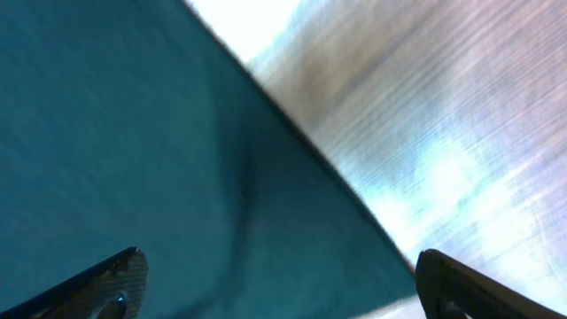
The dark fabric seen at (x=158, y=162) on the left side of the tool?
yep

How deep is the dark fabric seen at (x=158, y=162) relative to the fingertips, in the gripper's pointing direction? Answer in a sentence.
To be level with the dark fabric seen at (x=158, y=162), the gripper must still advance 0.086 m.

